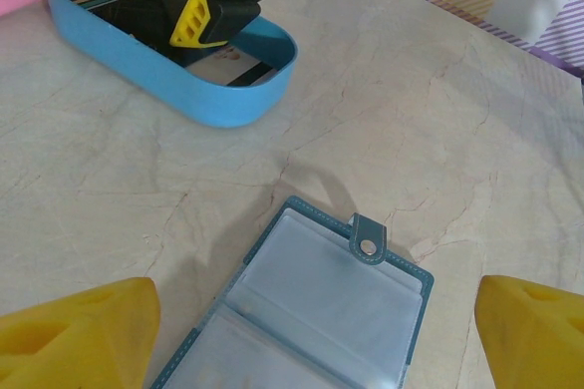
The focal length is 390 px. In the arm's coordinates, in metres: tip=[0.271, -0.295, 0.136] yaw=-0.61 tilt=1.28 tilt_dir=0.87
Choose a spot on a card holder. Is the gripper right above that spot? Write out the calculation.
Card holder: pixel (319, 279)
Where the gripper would land: below the image
Offset right in the image ≈ 0.032 m
Offset up in the image ≈ 0.064 m
Image right, in the arm's axes = (cos(yaw), sin(yaw)) = (cos(-0.61), sin(-0.61)) = (0.820, -0.573)
Image up, in the arm's axes = (-sin(yaw), cos(yaw)) = (0.573, 0.820)
Move = offset right * image right + offset up * image up = 0.032 * (0.820, -0.573) + 0.064 * (0.573, 0.820) = (0.063, 0.034) m
Goal = tip + move = (0.271, -0.295) + (0.063, 0.034) = (0.334, -0.261) m
Distance to move = sqrt(0.063^2 + 0.034^2) = 0.072 m
Lined up (within 0.02 m)? 0.072 >= 0.02, so no
